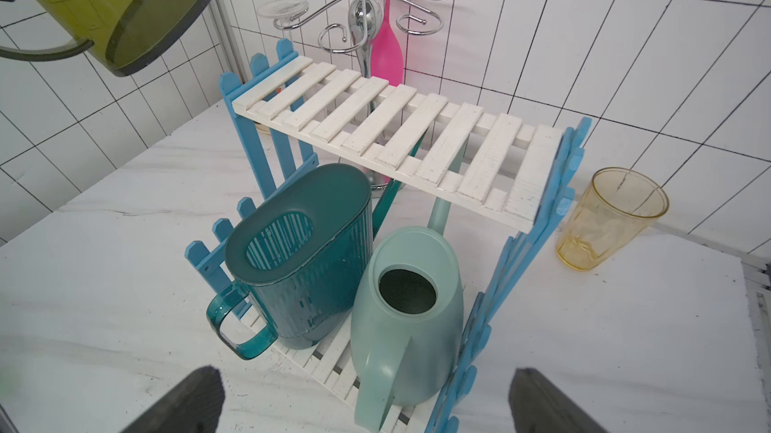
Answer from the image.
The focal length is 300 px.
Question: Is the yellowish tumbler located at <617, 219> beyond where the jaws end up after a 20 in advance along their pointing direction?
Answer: No.

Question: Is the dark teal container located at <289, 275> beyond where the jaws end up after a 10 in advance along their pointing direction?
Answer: No.

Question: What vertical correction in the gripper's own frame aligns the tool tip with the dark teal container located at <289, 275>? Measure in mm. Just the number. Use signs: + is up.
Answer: -79

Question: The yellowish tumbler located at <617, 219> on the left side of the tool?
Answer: No.

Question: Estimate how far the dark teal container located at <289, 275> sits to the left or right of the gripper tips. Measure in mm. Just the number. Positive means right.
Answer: -71

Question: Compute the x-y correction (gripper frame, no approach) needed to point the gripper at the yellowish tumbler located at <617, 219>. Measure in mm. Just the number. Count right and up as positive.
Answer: (309, -90)

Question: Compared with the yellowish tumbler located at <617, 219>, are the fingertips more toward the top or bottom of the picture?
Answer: Bottom.

